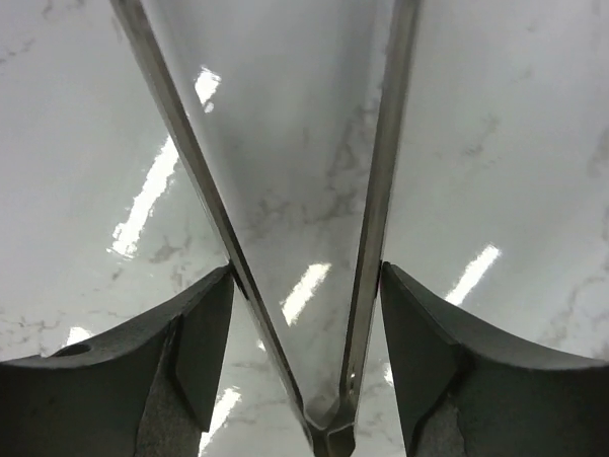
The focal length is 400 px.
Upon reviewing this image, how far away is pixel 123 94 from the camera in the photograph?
0.458 feet

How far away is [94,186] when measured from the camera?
0.150 m

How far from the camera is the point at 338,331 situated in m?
0.181

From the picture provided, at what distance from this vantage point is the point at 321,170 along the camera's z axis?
15.4 cm

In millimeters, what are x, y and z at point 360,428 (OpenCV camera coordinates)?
(28, 102, 202)

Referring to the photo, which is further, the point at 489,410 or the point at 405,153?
the point at 405,153

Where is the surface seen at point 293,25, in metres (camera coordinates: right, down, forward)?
(-0.004, -0.070, 0.136)

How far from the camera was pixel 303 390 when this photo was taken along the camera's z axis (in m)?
0.191

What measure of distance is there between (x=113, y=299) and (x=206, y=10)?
0.388 ft

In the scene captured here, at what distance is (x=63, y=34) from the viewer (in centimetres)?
13.2

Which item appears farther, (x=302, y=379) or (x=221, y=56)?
(x=302, y=379)

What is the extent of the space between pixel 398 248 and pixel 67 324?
14.5 cm

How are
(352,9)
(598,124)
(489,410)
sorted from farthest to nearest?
(598,124)
(352,9)
(489,410)

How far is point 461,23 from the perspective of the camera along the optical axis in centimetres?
14.0

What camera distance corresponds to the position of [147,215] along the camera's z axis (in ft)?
0.509

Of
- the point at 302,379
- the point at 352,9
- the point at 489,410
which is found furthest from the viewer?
the point at 302,379

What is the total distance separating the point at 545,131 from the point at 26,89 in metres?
0.193

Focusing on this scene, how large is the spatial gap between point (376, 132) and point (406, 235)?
0.149 ft

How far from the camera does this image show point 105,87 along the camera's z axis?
0.138 meters

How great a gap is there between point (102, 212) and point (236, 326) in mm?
73

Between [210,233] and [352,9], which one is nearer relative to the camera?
[352,9]

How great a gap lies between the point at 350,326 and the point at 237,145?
9.4cm

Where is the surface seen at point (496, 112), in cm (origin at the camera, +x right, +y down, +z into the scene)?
(7.4, -4.5, 15.2)
